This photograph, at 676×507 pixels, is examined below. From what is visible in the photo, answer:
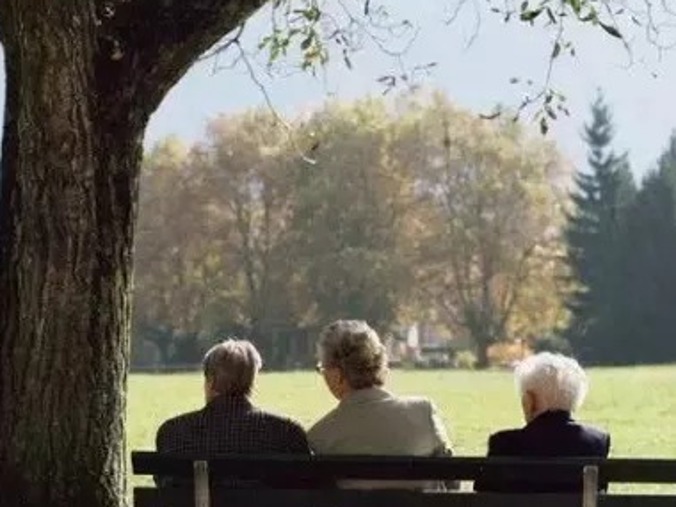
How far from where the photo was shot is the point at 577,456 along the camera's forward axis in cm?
857

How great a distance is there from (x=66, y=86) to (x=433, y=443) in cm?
552

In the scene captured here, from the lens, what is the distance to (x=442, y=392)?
53.2 m

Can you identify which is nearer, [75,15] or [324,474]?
[324,474]

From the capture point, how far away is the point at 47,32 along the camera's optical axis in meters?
13.5

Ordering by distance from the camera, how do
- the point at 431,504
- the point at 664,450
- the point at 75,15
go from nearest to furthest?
1. the point at 431,504
2. the point at 75,15
3. the point at 664,450

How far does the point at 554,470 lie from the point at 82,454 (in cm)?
591

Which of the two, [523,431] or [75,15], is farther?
[75,15]

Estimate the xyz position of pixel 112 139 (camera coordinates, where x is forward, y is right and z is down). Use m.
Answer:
(13.84, -1.43, -0.72)

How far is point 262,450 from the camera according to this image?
892 centimetres

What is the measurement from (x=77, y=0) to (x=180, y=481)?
5.45 meters

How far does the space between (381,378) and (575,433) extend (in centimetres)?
85

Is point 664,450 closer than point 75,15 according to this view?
No

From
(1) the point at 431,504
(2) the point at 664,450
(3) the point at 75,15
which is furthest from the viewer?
(2) the point at 664,450

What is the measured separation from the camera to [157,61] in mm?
13894

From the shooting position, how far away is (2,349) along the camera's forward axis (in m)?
13.9

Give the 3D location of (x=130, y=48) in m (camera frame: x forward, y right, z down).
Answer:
(13.89, -1.32, -1.30)

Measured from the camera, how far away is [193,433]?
9.02 metres

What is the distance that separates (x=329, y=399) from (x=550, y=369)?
40396mm

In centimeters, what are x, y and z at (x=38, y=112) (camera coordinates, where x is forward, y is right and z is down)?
(1363, -187, -88)

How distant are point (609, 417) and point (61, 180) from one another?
2500 cm

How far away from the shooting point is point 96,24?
13785 mm

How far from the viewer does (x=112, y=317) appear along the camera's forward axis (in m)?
13.9
